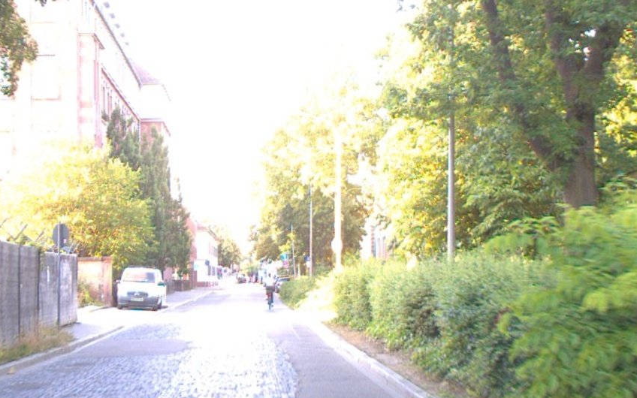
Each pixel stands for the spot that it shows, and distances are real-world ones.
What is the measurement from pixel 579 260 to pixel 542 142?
48.9ft

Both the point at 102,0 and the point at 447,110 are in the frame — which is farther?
the point at 447,110

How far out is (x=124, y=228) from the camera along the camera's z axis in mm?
59697

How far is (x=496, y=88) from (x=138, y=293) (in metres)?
34.3

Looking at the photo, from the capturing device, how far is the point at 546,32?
89.6 feet

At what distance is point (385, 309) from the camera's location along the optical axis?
28.4 meters

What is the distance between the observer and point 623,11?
25054mm

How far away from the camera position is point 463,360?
16511mm

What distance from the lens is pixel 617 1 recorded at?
23.7 metres

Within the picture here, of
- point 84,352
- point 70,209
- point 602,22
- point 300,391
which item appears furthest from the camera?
point 70,209

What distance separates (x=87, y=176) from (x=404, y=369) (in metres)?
40.7

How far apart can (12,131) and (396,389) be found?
56.2m

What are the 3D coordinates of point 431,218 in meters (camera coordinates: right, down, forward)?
(3.91, 0.65, 42.22)

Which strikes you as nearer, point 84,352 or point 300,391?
point 300,391

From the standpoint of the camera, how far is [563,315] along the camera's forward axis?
389 inches

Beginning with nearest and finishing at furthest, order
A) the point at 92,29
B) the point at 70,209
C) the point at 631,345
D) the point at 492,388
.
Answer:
the point at 631,345, the point at 492,388, the point at 70,209, the point at 92,29

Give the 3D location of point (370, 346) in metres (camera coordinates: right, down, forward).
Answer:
(1.21, 3.29, 28.33)

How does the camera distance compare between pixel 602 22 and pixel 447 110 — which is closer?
pixel 602 22

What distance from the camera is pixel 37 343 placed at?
26.1 m

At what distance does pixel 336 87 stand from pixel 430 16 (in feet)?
155

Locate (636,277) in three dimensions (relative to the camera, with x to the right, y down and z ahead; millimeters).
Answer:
(2322, 546, 8886)

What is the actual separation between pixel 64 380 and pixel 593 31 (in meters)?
11.7

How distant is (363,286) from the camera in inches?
1367
